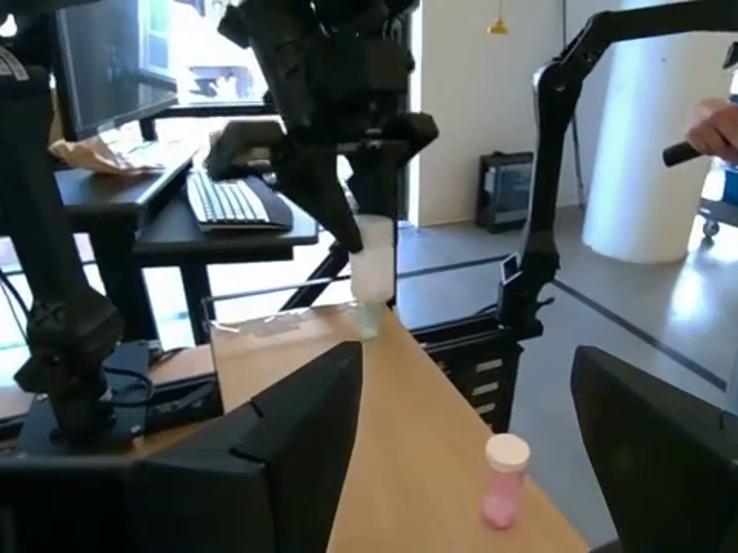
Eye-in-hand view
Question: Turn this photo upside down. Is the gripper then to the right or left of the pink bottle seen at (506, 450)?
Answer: right

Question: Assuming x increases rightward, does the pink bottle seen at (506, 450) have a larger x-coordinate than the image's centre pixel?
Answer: yes

